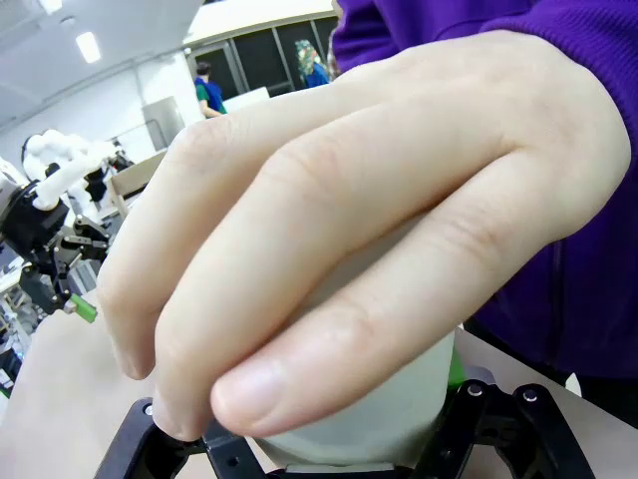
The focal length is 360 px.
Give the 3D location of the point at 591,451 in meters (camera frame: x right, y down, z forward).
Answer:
(0.181, 0.135, 0.163)

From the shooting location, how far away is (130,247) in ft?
0.23

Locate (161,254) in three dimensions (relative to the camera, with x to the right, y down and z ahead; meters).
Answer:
(-0.033, 0.002, 0.071)

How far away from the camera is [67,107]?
4.48 meters

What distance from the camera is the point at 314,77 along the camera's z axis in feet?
13.06

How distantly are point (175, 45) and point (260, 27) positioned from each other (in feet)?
4.79

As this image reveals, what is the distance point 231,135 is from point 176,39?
5.95m

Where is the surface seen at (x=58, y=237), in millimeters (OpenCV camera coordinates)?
(-314, -13, 360)

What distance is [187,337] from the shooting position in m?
0.06

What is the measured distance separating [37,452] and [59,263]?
0.24 m

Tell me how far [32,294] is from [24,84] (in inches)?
185.16

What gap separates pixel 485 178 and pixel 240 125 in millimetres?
50

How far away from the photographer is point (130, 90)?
4.92 meters

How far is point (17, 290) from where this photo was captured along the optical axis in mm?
1658

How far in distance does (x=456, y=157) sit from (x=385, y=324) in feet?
0.11

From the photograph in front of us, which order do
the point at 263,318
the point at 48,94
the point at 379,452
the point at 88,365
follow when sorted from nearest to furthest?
the point at 263,318 → the point at 379,452 → the point at 88,365 → the point at 48,94

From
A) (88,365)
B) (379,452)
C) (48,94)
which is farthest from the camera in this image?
(48,94)

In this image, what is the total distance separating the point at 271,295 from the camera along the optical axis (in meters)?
0.06

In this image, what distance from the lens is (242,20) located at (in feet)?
17.00

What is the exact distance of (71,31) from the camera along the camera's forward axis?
98.15 inches

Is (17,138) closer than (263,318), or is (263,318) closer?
(263,318)

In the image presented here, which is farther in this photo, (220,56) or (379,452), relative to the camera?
(220,56)

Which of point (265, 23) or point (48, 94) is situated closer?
point (48, 94)
